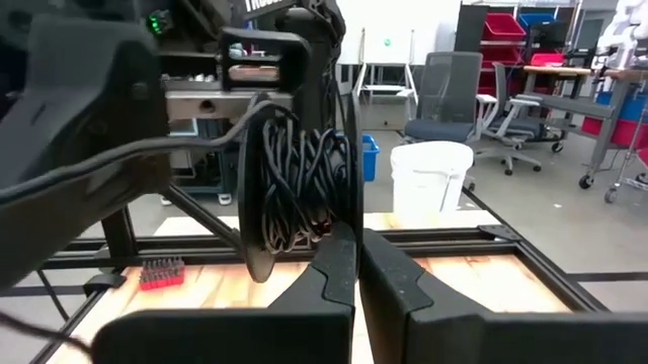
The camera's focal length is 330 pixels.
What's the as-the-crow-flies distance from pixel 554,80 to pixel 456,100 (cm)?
165 cm or so.
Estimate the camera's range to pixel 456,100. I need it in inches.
Maybe 108 in.
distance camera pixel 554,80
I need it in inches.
The camera is 138 in from pixel 554,80.
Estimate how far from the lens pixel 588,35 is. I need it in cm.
Somewhere near 391 cm.
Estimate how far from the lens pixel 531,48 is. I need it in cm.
Roughly 373 cm from the viewpoint.
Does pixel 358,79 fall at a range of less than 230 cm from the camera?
No.
